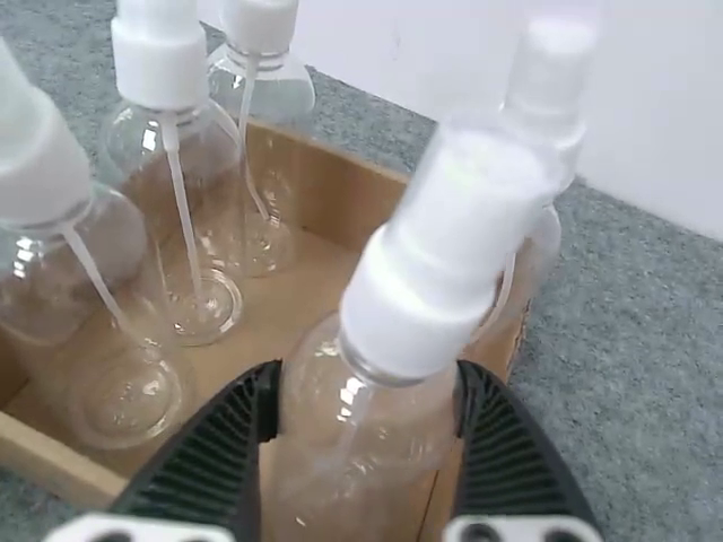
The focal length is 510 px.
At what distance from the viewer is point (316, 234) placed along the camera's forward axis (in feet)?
0.83

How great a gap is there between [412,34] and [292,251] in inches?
7.01

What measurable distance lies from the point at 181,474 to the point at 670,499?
206 millimetres

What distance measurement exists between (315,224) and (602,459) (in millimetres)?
165

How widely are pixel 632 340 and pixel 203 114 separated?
0.23 meters

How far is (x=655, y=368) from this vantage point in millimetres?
249

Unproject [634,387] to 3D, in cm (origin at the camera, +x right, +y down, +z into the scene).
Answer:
(12.3, 5.4, 23.9)

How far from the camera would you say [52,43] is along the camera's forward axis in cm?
32.8

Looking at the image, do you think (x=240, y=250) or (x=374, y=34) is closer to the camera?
(x=240, y=250)

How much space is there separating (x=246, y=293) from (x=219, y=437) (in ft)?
0.44

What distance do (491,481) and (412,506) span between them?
0.10 metres

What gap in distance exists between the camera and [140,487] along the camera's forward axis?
0.08 metres

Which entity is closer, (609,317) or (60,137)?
(60,137)

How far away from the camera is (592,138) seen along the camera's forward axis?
0.33 metres

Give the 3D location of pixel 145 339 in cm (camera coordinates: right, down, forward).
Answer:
(-8.8, 2.6, 19.9)

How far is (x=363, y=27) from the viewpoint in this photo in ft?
1.10

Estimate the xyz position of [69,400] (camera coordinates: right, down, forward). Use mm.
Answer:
(-108, 46, 183)

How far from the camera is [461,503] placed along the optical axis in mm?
84

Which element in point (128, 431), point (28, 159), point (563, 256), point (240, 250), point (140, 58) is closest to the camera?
point (28, 159)

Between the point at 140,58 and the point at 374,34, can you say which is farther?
the point at 374,34

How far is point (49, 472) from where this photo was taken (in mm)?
137

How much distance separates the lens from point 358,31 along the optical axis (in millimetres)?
340

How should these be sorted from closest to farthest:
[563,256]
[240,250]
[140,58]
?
[140,58]
[240,250]
[563,256]
